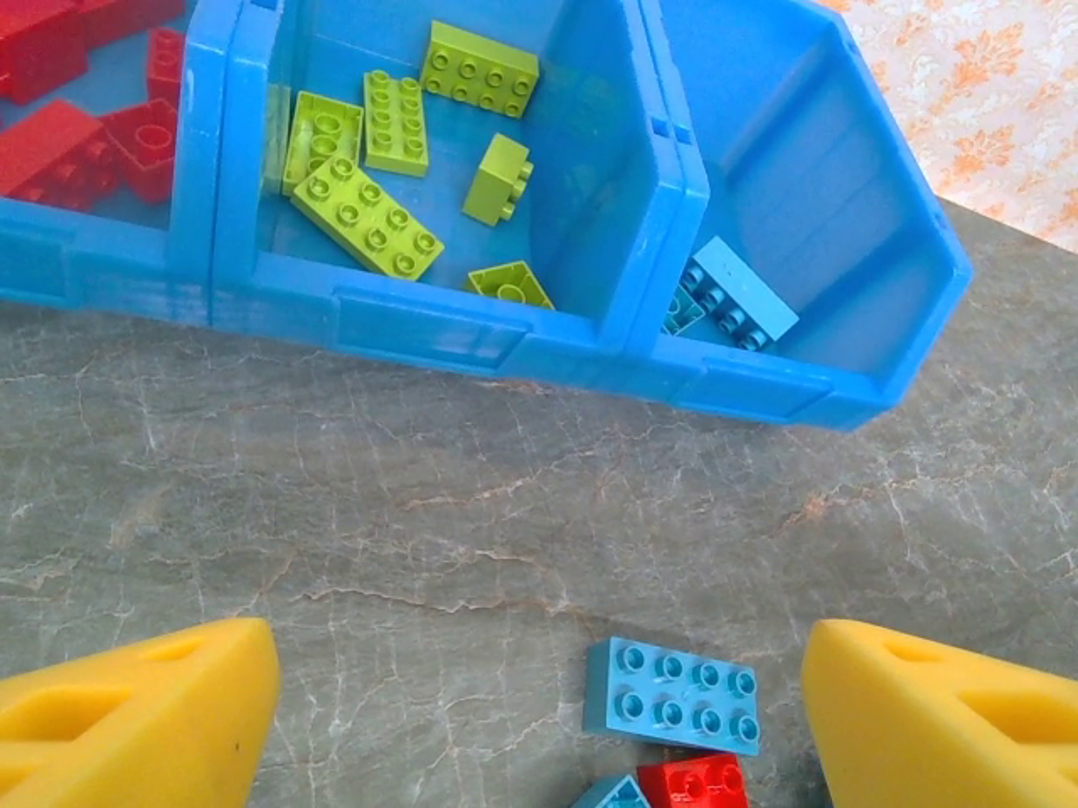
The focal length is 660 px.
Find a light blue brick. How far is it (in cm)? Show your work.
Position in the image: (753, 315)
Edge pixels: (719, 315), (758, 276)
Size in pixels = sqrt((758 - 719)**2 + (315 - 276)**2) = 55 px
Actual size ~ 2.9 cm
Depth = focal length * actual size / size in pixels = 660 * 2.9 / 55 = 34.8 cm
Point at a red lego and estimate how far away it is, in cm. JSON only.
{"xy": [709, 781], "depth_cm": 23.2}
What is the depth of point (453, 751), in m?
0.223
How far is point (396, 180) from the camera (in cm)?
34.0
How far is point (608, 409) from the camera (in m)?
0.323
